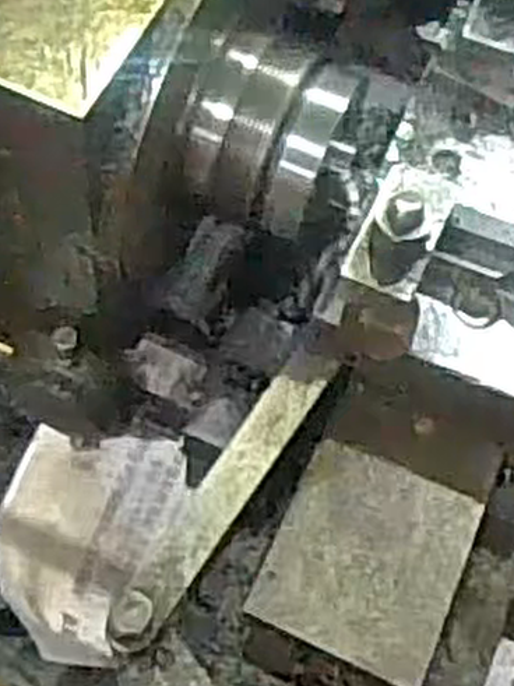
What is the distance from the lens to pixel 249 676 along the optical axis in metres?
0.417

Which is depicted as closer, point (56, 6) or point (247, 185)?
point (56, 6)

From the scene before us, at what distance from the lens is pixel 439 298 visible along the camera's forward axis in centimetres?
43.0

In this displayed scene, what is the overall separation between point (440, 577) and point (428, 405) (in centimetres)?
6.9

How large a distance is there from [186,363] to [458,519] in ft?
0.452

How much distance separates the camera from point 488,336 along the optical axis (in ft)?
1.397

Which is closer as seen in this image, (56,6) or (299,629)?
(56,6)

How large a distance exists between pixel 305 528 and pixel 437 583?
0.171 feet

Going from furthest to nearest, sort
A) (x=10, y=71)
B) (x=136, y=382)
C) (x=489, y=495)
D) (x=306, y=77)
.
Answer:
(x=136, y=382) > (x=489, y=495) > (x=306, y=77) > (x=10, y=71)

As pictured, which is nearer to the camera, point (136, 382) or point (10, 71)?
point (10, 71)

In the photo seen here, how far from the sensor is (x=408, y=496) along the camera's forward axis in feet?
1.430

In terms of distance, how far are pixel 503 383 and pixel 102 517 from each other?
243 millimetres

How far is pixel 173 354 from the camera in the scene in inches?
19.46

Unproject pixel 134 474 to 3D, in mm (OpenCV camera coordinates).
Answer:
(-62, 66, 574)

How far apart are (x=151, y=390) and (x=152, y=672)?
136mm

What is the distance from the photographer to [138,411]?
1.629 ft

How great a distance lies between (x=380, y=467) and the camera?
442 millimetres

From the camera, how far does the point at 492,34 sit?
1.467 ft

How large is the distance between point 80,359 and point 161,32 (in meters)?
0.168

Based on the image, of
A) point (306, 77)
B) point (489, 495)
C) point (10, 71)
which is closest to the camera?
point (10, 71)

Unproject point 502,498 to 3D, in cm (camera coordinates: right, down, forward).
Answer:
(9.6, 6.0, 44.5)

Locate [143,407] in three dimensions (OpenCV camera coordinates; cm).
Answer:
(-5.0, 2.8, 49.6)

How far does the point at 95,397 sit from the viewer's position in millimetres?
487
